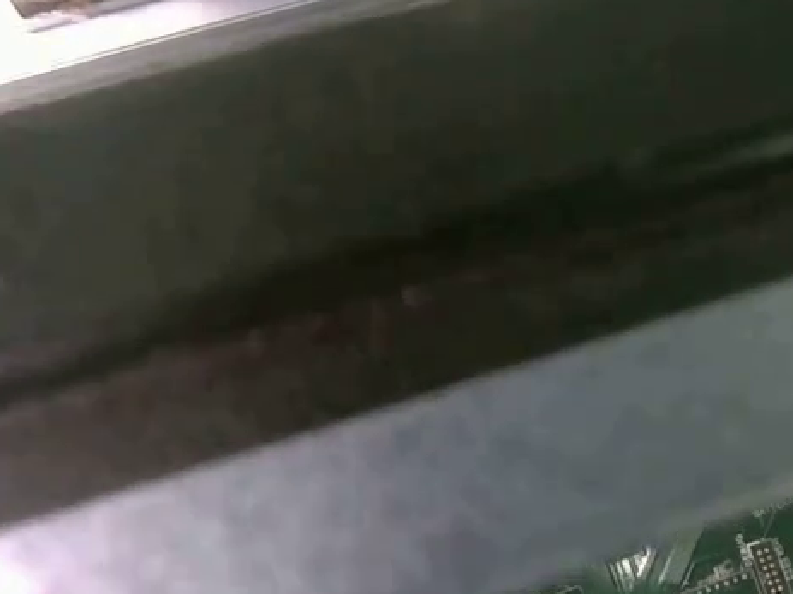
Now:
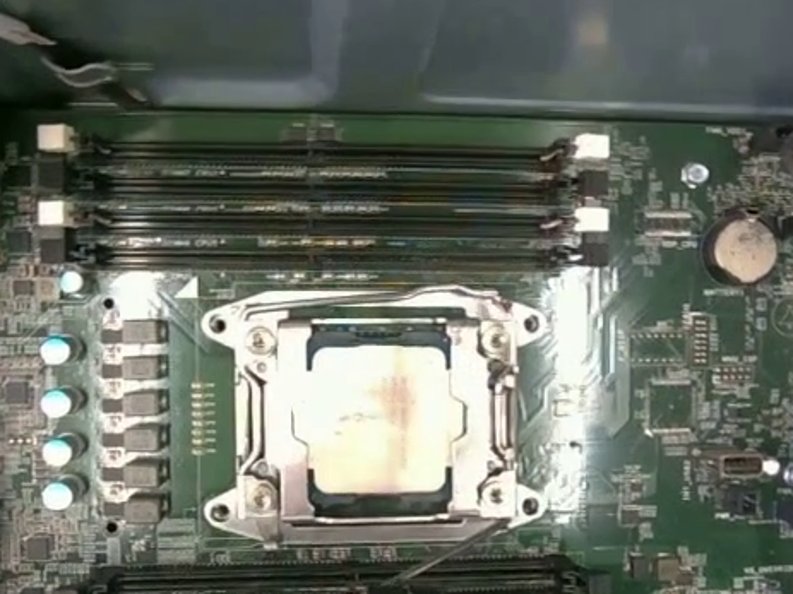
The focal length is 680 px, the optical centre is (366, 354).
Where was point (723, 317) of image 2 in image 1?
[786, 535]
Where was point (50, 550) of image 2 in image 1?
out of view
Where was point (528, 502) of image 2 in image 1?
out of view
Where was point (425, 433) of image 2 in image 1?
out of view
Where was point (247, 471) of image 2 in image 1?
out of view
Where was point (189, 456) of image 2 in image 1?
out of view
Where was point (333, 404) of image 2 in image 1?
out of view
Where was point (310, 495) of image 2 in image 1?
out of view
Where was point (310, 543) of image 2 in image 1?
out of view
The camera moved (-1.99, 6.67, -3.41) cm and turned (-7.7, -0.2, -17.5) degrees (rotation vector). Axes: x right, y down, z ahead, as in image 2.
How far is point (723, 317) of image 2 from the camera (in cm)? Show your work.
In image 1: (786, 535)
Lens distortion: small
Without the rotation = (786, 535) rotated by (7.7, 0.2, 17.5) degrees = (716, 554)
Parallax in y = 554 − 317 = 237 px
Pixels from centre = 554 − 354 = 200 px
Depth = (focal length × move down − pixels from centre × move ahead) / parallax = (680 × 6.67 − 200 × (-3.41)) / 237 = (4535.6 − (-682)) / 237 = 5217.6 / 237 = 22.0 cm
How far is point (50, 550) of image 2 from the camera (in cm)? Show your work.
In image 1: out of view, so can't triangulate
Depth by eye ≈ 20.2 cm
